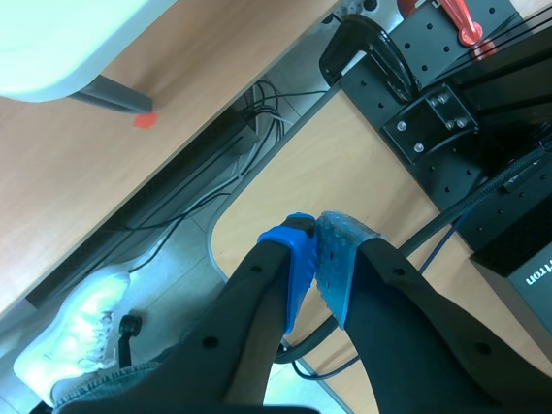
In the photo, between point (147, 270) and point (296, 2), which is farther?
point (147, 270)

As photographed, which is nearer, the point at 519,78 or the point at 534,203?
the point at 519,78

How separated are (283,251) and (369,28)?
35.0 centimetres

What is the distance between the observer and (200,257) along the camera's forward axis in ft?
3.856

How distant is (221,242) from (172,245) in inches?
30.75

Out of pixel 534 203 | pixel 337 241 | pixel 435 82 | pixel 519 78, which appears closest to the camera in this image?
pixel 337 241

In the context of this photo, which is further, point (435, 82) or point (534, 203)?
point (534, 203)

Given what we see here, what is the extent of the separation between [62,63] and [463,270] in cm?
43.5

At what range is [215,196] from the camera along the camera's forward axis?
1126 millimetres

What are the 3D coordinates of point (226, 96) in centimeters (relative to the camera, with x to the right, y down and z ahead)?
(-5.5, -12.4, 43.1)

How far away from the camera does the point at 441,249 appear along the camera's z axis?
0.436 metres

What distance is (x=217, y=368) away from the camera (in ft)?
0.203

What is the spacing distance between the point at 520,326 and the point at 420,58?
33.7cm

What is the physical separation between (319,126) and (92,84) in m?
0.230

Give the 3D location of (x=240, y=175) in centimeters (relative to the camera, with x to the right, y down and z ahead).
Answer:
(-10.2, -9.1, 109.1)

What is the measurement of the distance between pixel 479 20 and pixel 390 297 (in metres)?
0.426

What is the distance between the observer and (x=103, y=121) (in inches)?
17.16

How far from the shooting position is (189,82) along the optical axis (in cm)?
42.9

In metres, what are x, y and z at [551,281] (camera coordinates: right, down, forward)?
(0.266, 0.072, 0.359)

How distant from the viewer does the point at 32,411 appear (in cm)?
118.6

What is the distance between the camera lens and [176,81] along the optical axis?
1.408 feet

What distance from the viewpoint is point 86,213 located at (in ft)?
1.476

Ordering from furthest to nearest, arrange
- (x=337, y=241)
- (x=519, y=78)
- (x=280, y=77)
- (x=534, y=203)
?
(x=280, y=77) → (x=534, y=203) → (x=519, y=78) → (x=337, y=241)
